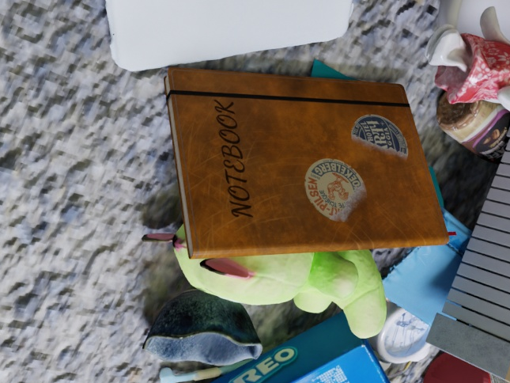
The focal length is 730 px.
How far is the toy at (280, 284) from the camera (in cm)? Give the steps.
Edges: (143, 240), (379, 272)
Real span ≈ 21.1 cm
Apparent span = √((379 - 143)² + (272 - 240)²) = 238 px
Distance from the camera = focal length · real span / apparent span = 730 · 21.1 / 238 = 64.7 cm
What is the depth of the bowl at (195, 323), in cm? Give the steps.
Edges: (146, 334), (262, 346)
Real span ≈ 10.7 cm
Apparent span = √((262 - 146)² + (346 - 334)²) = 117 px
Distance from the camera = focal length · real span / apparent span = 730 · 10.7 / 117 = 66.8 cm
